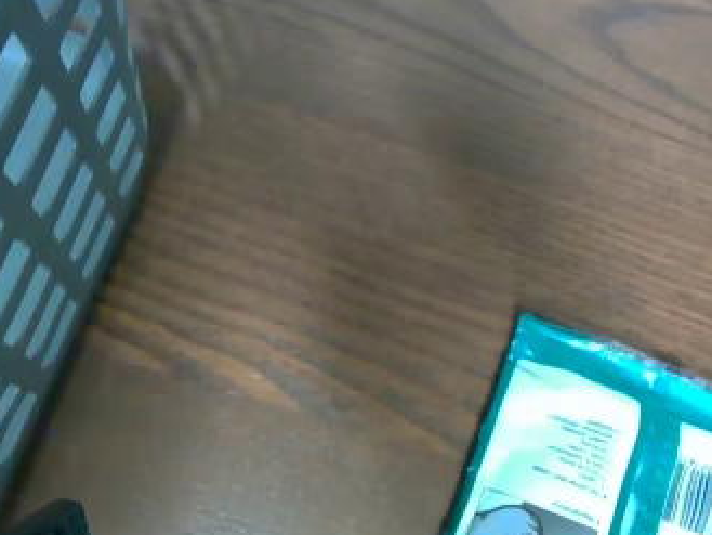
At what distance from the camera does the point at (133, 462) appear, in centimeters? I'd say 30.1 centimeters.
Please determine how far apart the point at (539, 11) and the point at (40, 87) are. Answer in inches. Looks like 11.3 inches.
